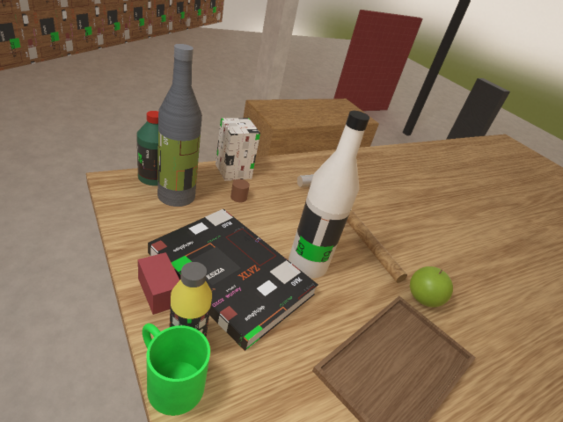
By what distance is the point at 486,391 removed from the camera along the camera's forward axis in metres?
0.59

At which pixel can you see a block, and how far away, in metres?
(157, 281), 0.568 metres

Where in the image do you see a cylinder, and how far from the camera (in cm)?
[239,190], 81.2 cm

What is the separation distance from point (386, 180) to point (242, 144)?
1.386ft

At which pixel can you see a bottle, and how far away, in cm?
(329, 202), 59.8 cm

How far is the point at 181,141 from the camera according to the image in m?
0.69

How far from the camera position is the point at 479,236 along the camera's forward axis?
917mm

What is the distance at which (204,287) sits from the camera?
47.6 centimetres

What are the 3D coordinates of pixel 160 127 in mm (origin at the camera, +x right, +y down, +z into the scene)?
(-215, -148, 689)

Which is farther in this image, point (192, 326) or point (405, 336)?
point (405, 336)

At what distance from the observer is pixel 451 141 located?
4.433 feet

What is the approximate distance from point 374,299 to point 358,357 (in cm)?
13.2

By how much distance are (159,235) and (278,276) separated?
0.23m

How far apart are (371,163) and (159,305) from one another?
742 mm

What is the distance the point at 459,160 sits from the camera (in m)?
1.24

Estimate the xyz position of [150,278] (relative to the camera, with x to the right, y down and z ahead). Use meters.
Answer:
(-0.192, 0.099, 0.570)

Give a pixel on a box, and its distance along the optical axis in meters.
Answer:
[237, 148], 0.840 meters

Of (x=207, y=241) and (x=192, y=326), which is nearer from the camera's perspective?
(x=192, y=326)

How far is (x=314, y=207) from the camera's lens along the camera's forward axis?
24.27 inches

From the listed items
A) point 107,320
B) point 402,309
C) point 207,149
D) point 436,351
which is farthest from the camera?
point 207,149

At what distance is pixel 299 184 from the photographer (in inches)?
36.47
